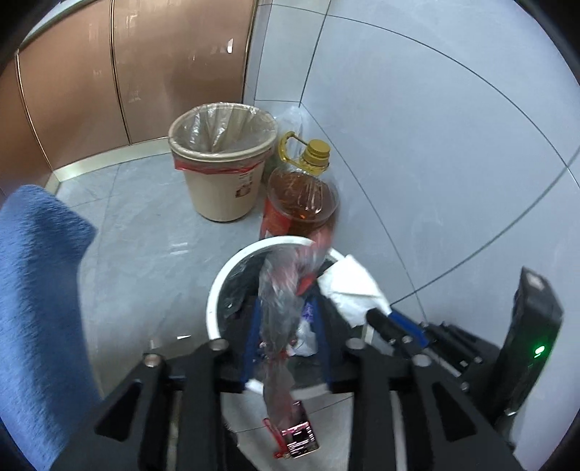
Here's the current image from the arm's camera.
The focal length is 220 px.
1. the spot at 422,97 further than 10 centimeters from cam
yes
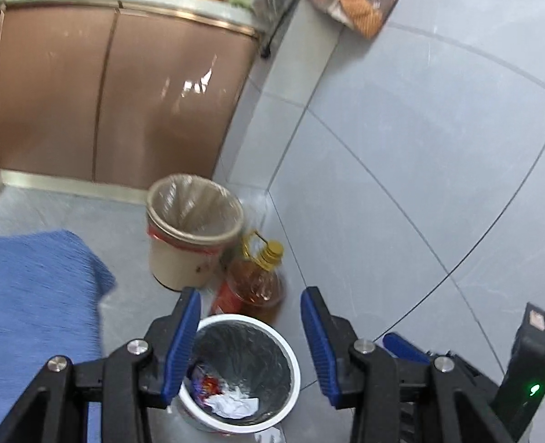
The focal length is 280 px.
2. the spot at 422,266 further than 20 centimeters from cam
yes
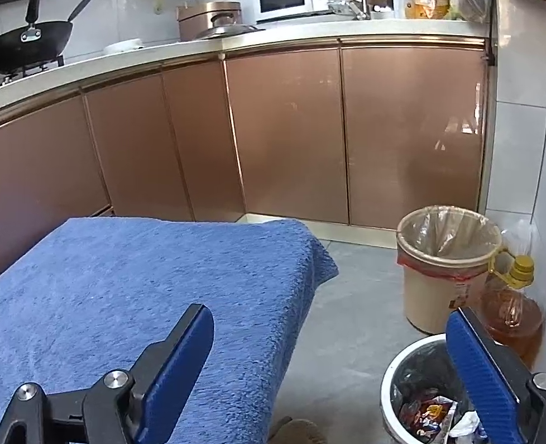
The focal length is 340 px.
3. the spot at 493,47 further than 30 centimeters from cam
yes
